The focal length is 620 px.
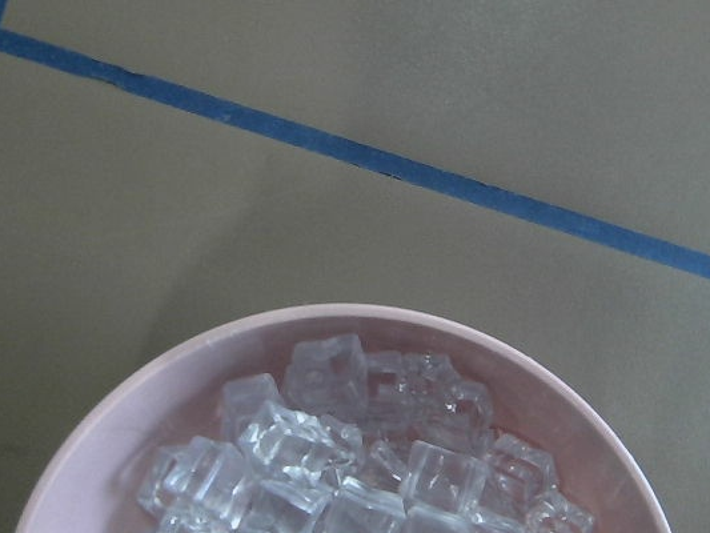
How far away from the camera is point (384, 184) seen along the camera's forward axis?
0.277 meters

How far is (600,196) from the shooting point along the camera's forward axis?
0.898ft

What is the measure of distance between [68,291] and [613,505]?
23.8 cm

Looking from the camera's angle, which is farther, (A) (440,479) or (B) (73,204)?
(B) (73,204)

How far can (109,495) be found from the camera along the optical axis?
219 millimetres

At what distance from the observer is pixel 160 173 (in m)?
0.281

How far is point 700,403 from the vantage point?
270 mm

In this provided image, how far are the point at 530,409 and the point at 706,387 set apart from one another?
11.0 cm

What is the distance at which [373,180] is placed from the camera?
0.277 m

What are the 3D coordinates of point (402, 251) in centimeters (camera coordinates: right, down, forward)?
(2.2, -0.7, 27.6)

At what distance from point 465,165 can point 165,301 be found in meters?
0.147

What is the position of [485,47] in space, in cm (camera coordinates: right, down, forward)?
(5.9, -9.9, 27.8)

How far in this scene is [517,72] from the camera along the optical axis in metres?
0.277

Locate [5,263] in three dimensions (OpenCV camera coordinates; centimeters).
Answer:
(-15.6, -0.1, 28.2)

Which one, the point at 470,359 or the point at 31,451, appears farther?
the point at 31,451

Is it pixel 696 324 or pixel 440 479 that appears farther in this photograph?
pixel 696 324

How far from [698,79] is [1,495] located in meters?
0.365

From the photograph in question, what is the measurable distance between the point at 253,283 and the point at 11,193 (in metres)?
0.115

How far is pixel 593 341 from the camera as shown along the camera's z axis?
10.70 inches

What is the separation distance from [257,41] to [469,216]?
4.84 inches

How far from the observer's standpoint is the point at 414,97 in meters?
0.278
